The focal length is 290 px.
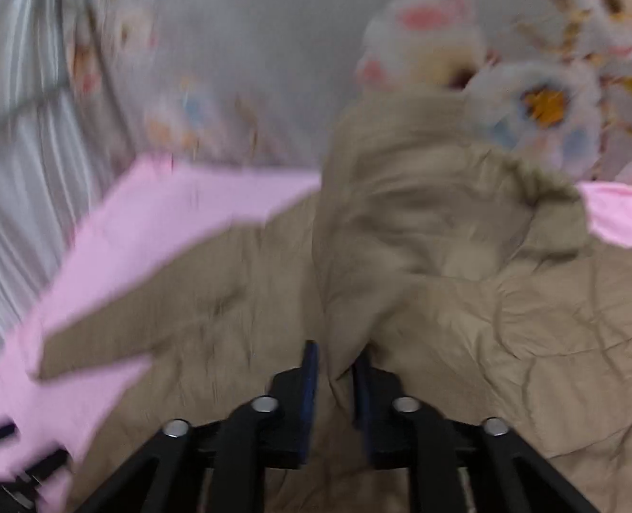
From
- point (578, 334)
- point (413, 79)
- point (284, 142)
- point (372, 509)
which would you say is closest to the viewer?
point (372, 509)

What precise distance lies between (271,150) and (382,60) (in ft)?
0.886

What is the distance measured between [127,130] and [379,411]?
827 millimetres

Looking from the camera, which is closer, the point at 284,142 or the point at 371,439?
the point at 371,439

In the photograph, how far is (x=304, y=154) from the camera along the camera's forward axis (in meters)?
0.499

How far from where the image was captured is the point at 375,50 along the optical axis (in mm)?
313

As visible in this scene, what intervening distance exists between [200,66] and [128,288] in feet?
1.324

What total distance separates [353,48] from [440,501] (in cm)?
43.4

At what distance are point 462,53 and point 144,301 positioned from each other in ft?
1.737

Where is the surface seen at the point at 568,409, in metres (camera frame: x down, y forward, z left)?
(0.106, 0.127, -0.177)

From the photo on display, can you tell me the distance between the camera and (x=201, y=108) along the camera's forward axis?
500mm

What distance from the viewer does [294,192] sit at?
49.5cm

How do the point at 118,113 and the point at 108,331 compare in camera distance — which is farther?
the point at 118,113

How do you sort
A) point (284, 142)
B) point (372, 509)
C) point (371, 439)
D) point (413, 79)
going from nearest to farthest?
point (371, 439) → point (372, 509) → point (413, 79) → point (284, 142)

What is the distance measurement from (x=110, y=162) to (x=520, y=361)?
34.40 inches

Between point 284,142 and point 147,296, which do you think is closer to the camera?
point 147,296

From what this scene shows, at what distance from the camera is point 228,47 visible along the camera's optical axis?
1.232ft

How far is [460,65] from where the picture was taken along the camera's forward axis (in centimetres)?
28.1

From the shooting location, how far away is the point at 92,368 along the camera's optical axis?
28.6cm

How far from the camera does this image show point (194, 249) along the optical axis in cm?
38.7

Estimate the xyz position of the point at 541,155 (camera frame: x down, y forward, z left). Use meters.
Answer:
(-0.153, 0.312, -0.322)

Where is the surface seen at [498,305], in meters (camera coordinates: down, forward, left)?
(0.039, 0.204, -0.148)

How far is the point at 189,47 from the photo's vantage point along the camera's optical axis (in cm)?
39.3
